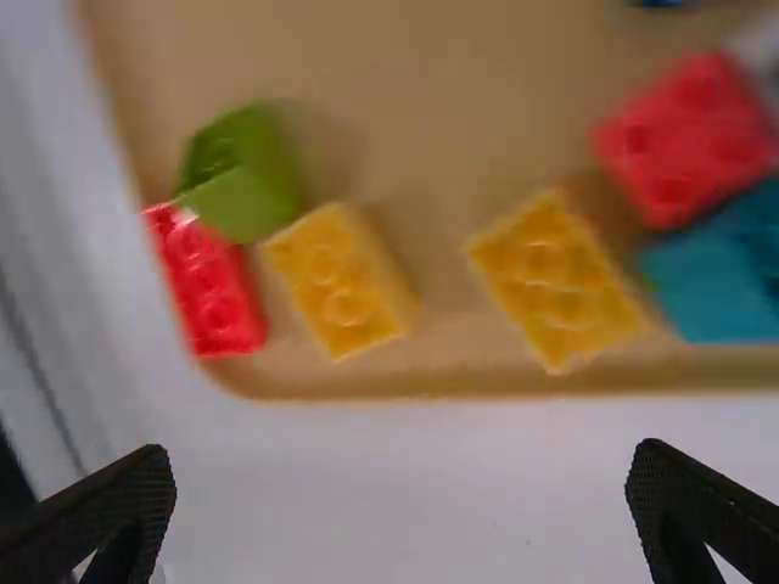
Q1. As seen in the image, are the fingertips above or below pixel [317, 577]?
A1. The fingertips appear above pixel [317, 577] in the image.

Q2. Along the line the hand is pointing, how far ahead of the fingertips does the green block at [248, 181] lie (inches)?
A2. For the fingertips to be even with the green block at [248, 181], the arm must advance 3.2 in.

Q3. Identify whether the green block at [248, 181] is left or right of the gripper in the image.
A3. In this image, the green block at [248, 181] sits on the gripper's left.

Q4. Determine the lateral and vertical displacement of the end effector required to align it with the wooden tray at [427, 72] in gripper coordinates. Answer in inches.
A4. To line the gripper up with the wooden tray at [427, 72] in its own frame, it should move 0.3 in right and 2.8 in up.

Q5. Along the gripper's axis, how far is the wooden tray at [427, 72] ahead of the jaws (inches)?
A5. The fingertips would come level with the wooden tray at [427, 72] after a forward move of 3.8 in.

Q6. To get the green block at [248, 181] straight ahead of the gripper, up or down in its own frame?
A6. For pointing at the green block at [248, 181], the required vertical shift in the tool frame is up.

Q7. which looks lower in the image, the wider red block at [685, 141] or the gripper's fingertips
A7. The gripper's fingertips are lower in the image.

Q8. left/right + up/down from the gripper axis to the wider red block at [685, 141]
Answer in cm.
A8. The sideways and vertical offset from the gripper's axis to the wider red block at [685, 141] is 7.1 cm right and 5.6 cm up.

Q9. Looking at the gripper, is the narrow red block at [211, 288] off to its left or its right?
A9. Compared with the jaws, the narrow red block at [211, 288] is off to the left.

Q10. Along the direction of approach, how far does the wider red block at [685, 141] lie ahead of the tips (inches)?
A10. The axial distance from the jaws to the wider red block at [685, 141] is 2.1 in.

